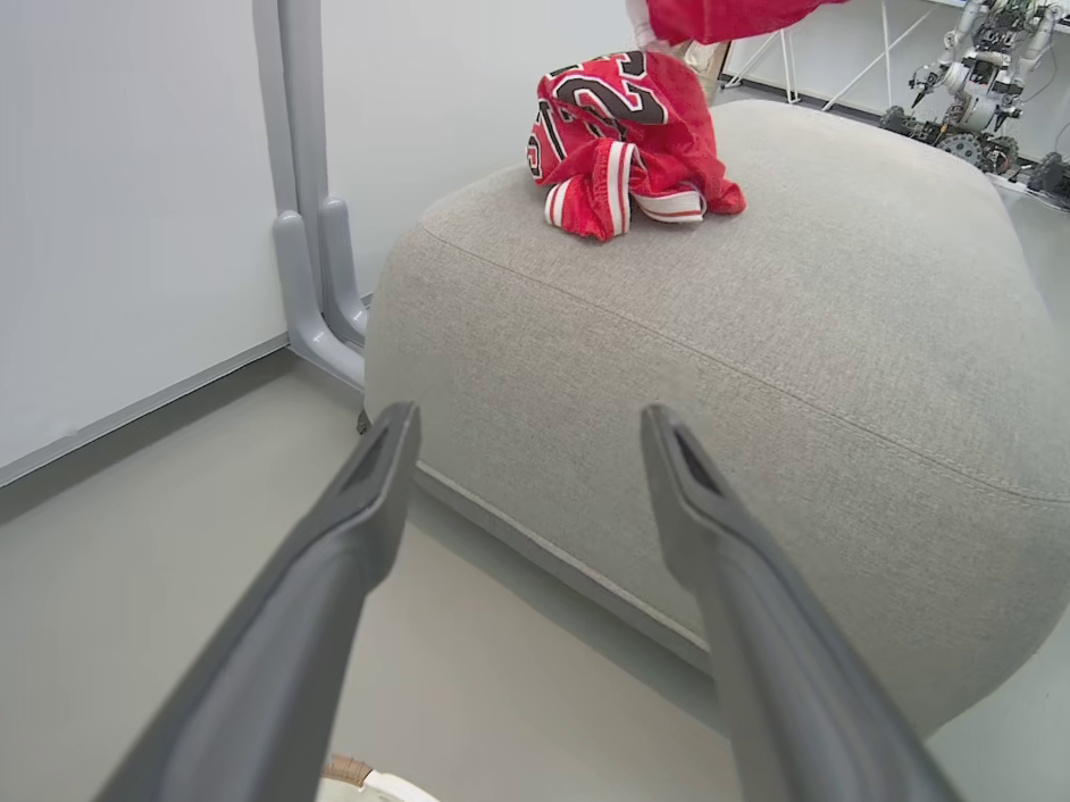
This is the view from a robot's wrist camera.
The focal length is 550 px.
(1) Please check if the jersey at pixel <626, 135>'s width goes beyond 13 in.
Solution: No.
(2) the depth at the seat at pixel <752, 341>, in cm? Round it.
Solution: 36
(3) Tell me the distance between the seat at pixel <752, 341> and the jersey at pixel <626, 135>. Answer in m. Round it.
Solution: 0.18
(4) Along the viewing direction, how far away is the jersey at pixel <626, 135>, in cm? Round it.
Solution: 41
